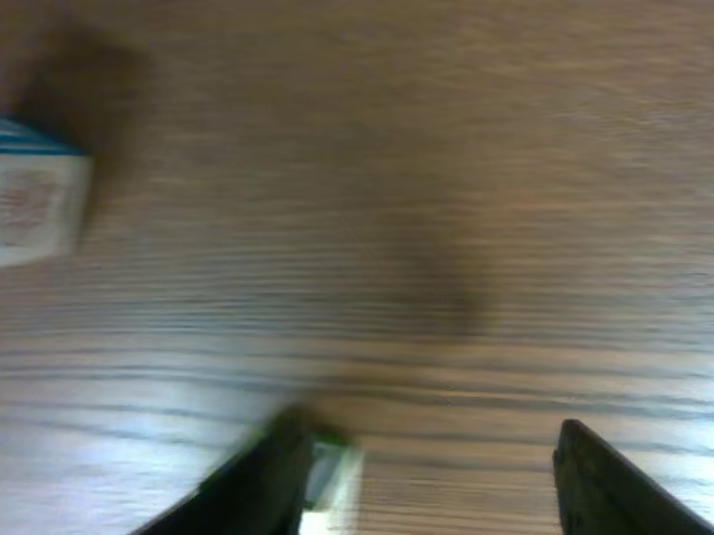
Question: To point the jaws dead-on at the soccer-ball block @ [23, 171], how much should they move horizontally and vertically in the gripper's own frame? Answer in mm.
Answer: The gripper should go 99 mm to the left and 44 mm up.

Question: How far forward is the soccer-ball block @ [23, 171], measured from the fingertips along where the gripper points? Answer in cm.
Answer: About 4.2 cm along the axis.

